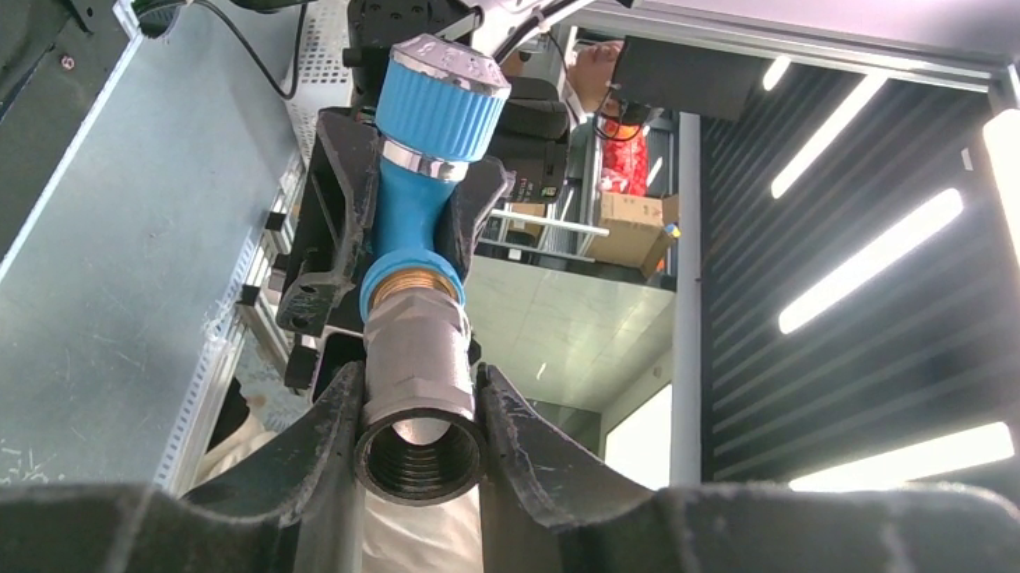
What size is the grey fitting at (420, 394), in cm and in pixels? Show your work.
True size ≈ 4.8 cm
Edge pixels: (420, 288), (420, 505)
Size in the image = 505 - 288 = 217 px
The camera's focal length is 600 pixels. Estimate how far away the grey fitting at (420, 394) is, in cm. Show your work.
Depth = focal length * true size / size in the image = 600 * 4.8 / 217 = 13.3 cm
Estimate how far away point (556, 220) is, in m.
4.362
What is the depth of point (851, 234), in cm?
295.8
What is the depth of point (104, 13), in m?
0.441
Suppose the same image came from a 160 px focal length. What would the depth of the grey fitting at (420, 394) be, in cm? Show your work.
Depth = focal length * true size / size in the image = 160 * 4.8 / 217 = 3.5 cm
